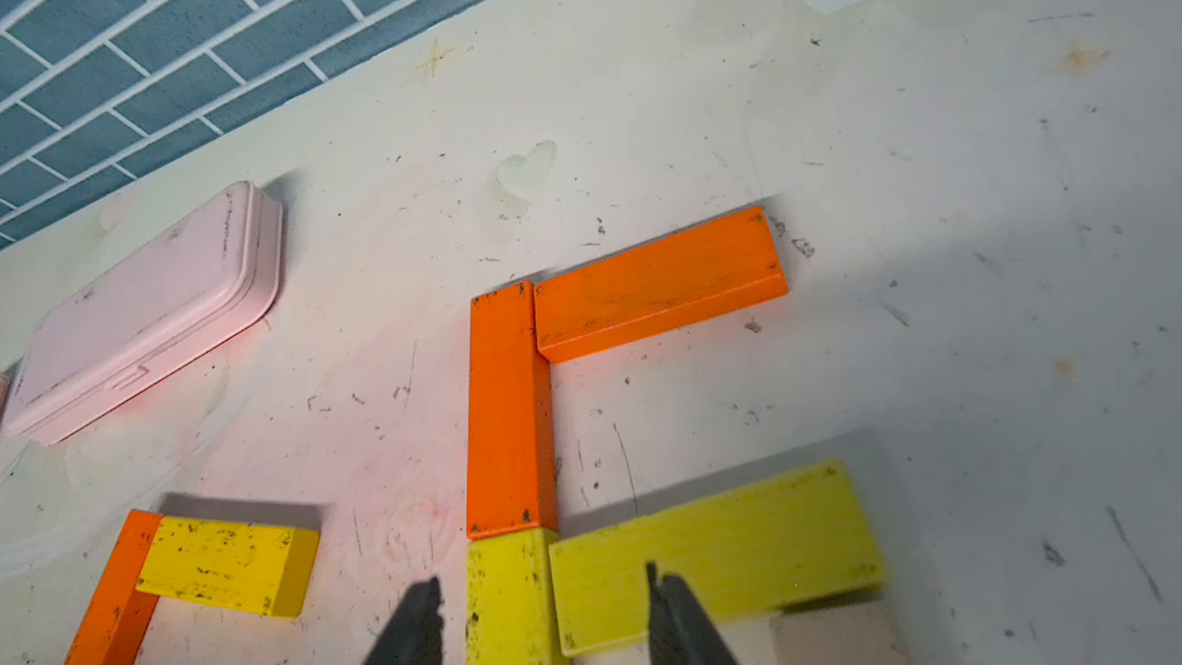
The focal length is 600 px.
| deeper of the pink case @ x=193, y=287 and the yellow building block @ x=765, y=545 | The pink case |
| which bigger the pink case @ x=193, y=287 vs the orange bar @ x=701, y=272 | The pink case |
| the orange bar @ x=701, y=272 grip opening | 3.1 cm |
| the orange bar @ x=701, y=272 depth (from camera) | 20.8 cm |
